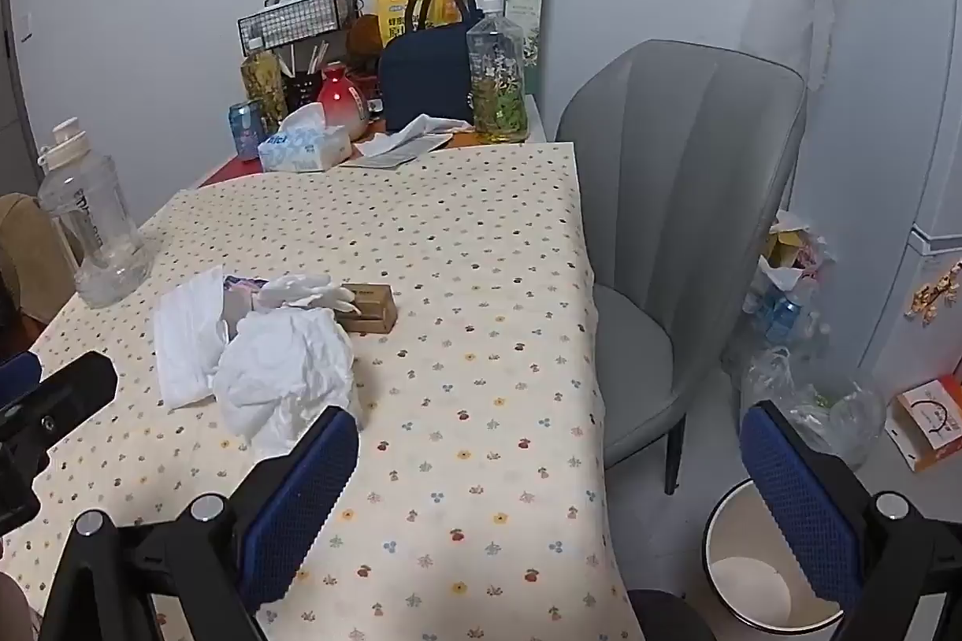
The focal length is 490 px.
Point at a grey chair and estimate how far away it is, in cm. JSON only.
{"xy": [674, 233], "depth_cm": 77.4}
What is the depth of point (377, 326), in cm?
37.2
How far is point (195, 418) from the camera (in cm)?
29.1
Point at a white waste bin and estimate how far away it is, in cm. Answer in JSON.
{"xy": [752, 579], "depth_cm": 61.3}
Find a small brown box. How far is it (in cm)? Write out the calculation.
Position in the image: (372, 308)
Endpoints: (367, 283), (367, 335)
Size in the image = 335 − 283 = 52 px
Physical size ≈ 4.2 cm
Distance from the camera = focal length × physical size / size in the image = 490 × 4.2 / 52 = 39.6 cm
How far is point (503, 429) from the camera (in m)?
0.30
